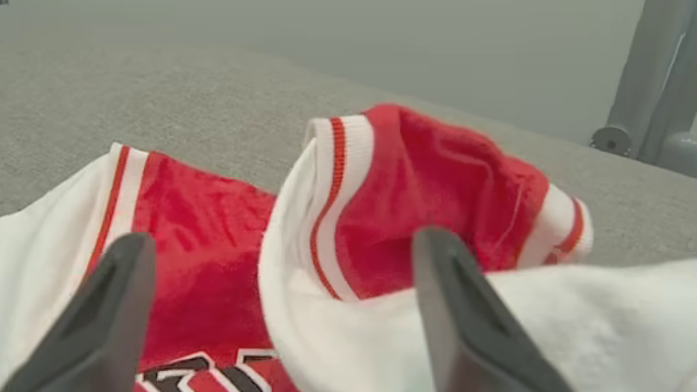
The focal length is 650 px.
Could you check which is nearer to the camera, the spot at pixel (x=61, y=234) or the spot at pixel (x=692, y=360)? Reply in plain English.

Between the spot at pixel (x=61, y=234) and the spot at pixel (x=692, y=360), the one that comes first in depth is the spot at pixel (x=692, y=360).

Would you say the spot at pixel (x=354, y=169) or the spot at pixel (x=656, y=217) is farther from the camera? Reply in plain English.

For the spot at pixel (x=354, y=169) versus the spot at pixel (x=656, y=217), the deeper object is the spot at pixel (x=656, y=217).

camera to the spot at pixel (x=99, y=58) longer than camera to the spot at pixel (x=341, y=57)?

no

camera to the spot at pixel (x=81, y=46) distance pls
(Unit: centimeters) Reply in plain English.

The spot at pixel (x=81, y=46) has a depth from the camera of 48.9 centimetres.

